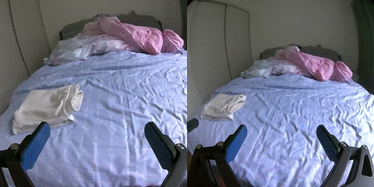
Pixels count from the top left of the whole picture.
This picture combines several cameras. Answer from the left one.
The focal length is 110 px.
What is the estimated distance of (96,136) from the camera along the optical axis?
366mm

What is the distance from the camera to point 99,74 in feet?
2.35

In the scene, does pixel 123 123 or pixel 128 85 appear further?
pixel 128 85

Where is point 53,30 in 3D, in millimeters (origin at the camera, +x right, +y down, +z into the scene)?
(-847, -1300, 2023)

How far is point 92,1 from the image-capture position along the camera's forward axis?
1626mm

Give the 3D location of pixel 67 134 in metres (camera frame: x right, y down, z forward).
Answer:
(-0.096, 0.152, 0.394)

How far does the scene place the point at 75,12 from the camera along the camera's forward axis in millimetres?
1784

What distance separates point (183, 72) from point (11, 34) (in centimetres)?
196.7

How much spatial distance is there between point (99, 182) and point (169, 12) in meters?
2.72

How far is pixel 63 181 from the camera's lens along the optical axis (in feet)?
0.87

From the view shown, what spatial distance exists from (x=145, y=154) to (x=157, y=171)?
0.07 m

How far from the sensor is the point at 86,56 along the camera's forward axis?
0.94 metres

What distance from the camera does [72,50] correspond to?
1041 millimetres

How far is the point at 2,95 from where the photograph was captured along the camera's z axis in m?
1.05

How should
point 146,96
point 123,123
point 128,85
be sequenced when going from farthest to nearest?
point 128,85, point 146,96, point 123,123

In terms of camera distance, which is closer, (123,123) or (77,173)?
(77,173)

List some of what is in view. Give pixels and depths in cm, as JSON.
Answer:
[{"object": "bed", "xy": [126, 94], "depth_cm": 50.8}]

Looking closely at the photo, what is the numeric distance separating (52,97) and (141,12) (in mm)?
2232
